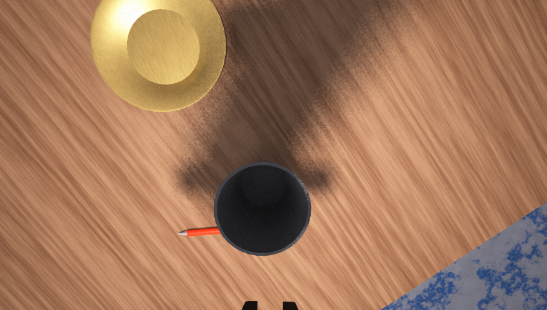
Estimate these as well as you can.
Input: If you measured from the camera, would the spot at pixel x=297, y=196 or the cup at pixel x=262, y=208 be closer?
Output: The spot at pixel x=297, y=196.
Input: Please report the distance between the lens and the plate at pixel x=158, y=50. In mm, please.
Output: 307mm.
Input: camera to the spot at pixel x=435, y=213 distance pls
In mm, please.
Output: 349mm.
